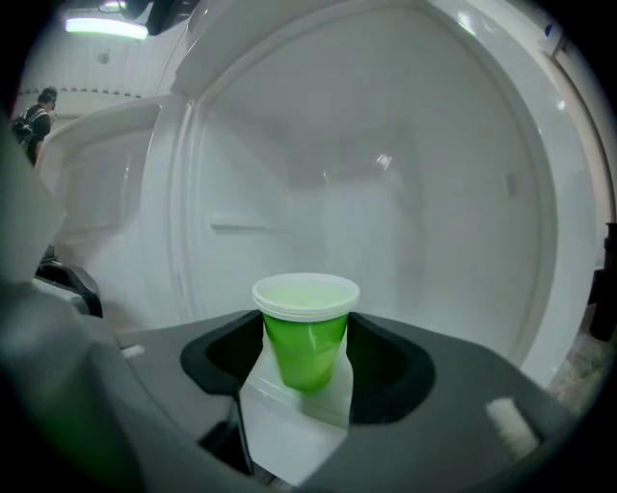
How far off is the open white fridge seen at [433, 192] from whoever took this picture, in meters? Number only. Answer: 0.137
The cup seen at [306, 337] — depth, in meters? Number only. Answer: 0.072
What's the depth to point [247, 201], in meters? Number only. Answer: 0.170
